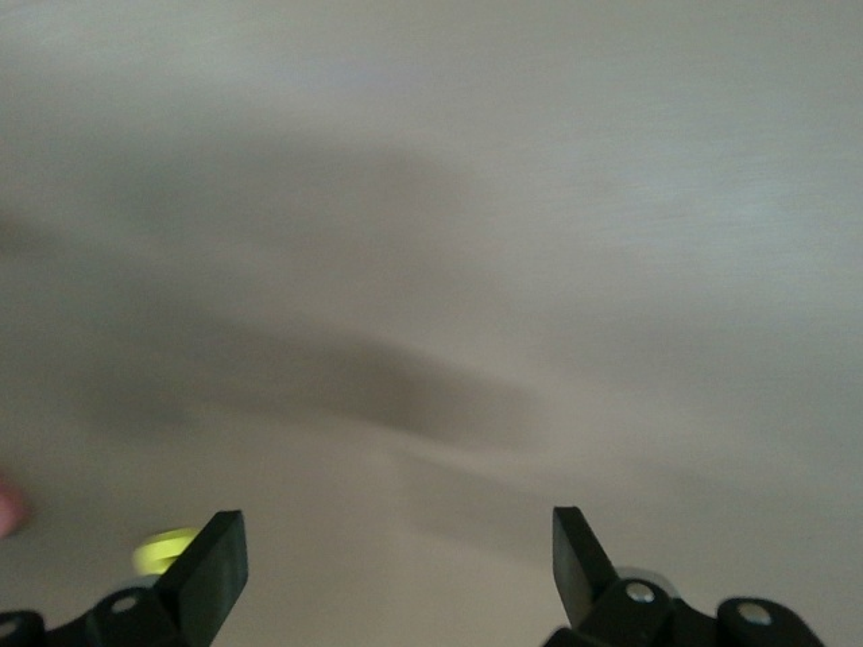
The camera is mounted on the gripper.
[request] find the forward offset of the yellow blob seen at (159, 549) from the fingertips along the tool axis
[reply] 2.6 inches forward.
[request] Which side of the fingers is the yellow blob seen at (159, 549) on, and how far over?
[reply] From here, 4.4 inches to the left.
